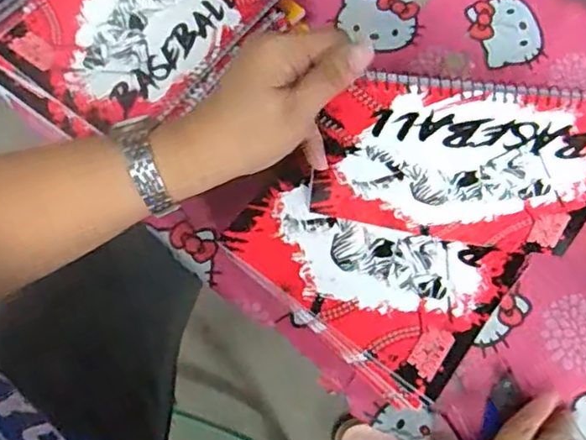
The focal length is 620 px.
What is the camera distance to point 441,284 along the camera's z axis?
1.518 feet

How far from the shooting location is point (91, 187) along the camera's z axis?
35.5 centimetres

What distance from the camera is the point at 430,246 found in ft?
1.550

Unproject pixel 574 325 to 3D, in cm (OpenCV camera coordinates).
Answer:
(24.0, 9.0, 51.7)

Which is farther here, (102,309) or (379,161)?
(102,309)

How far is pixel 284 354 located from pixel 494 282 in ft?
2.543

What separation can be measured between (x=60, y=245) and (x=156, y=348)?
26.3 centimetres

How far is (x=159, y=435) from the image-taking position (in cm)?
56.2

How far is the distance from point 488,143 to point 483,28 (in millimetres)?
277

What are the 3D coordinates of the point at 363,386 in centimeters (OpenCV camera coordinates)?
(5.7, 13.5, 50.0)

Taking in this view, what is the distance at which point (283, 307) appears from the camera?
1.714ft

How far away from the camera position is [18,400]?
0.288m

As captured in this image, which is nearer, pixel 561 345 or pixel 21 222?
pixel 21 222

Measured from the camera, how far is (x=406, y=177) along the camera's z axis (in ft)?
1.380

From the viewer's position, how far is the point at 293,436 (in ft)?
3.799

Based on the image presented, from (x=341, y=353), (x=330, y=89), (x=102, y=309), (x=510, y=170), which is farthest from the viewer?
(x=102, y=309)

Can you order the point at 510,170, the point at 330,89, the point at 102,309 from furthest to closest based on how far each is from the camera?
the point at 102,309
the point at 510,170
the point at 330,89

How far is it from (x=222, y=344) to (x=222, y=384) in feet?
0.248

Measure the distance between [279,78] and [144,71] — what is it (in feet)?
0.677

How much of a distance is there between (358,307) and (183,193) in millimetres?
166

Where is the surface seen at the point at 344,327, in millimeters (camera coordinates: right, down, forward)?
(38, 79, 453)

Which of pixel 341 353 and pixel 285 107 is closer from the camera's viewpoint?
pixel 285 107

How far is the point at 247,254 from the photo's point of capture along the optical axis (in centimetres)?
47.0
